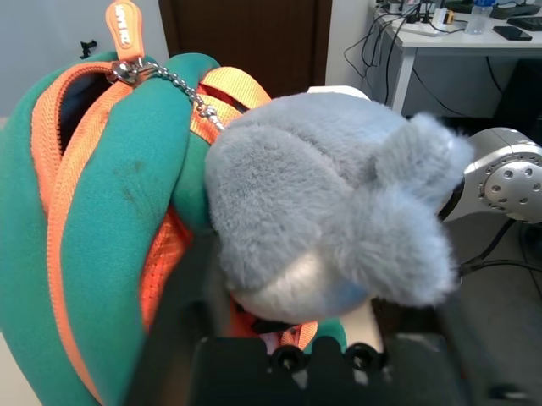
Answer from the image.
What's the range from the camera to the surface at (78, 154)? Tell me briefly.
Maybe 103mm.
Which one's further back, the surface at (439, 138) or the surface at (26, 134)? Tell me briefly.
That's the surface at (26, 134).
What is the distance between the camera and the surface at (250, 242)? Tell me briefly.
It's 93mm away.
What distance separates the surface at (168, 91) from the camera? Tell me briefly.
Roughly 120mm.
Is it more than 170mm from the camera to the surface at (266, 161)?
Nope.
